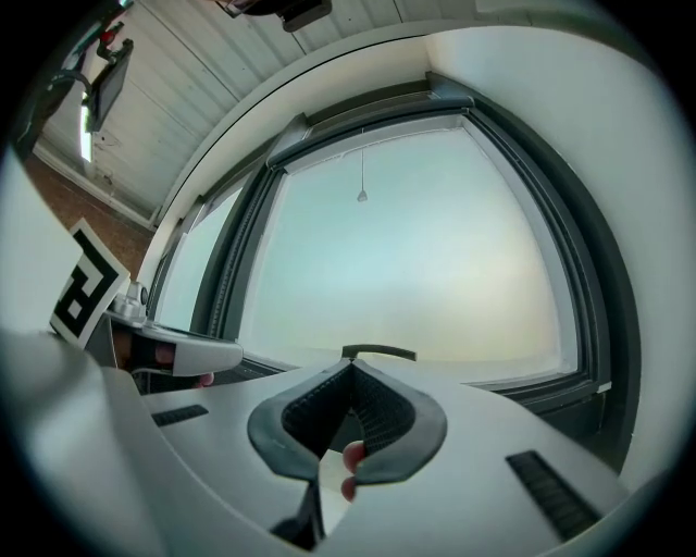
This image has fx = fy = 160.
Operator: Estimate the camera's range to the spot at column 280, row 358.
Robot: 13.3 inches
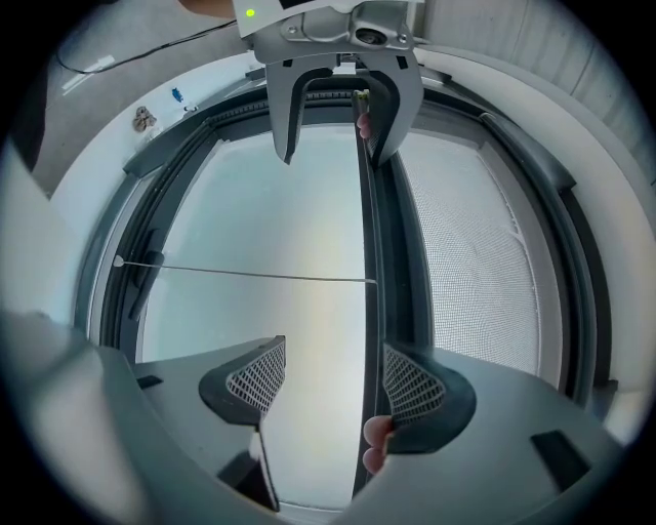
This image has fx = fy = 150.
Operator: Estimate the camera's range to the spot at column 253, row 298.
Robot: 7.4 inches
